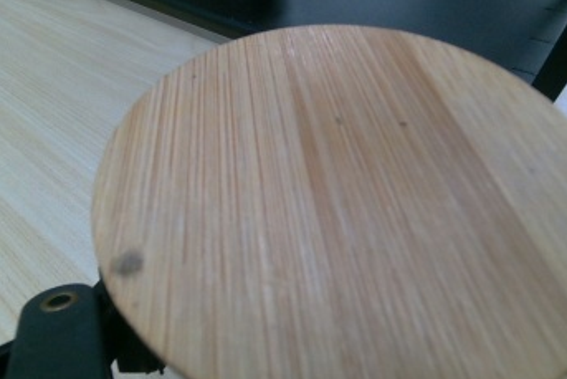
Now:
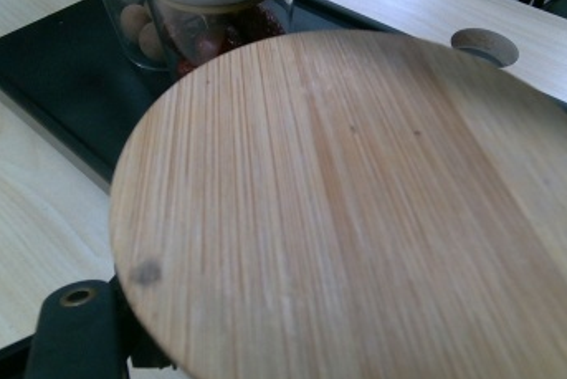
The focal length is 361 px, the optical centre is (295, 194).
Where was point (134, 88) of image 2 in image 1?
out of view
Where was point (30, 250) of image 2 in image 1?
[110, 47]
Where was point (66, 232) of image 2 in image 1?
[134, 38]
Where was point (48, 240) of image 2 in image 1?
[122, 43]
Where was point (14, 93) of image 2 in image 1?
out of view
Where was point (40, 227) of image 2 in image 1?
[114, 38]
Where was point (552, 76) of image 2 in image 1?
out of view
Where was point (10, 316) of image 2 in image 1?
[104, 74]
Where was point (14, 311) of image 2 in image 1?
[105, 72]
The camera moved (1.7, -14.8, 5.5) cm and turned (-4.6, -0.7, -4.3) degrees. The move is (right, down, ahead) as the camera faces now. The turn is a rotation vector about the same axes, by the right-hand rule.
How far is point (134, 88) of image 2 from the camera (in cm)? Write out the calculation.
Same point in image 1: out of view, so can't triangulate
Depth by eye ≈ 22.0 cm
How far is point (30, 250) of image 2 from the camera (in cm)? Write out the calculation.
Same point in image 1: (110, 47)
Lens distortion: small
Without the rotation = (110, 47) rotated by (4.6, 0.7, 4.3) degrees = (122, -1)
Shift in y = -1 - 250 = -251 px
Pixels from centre = -1 - 194 = -195 px
Depth = (focal length · move down - pixels from centre · move ahead) / shift = (361 · (-14.8) - (-195) · 5.5) / (-251) = (-5342.8 - (-1072.5)) / (-251) = -4270.3 / (-251) = 17.0 cm
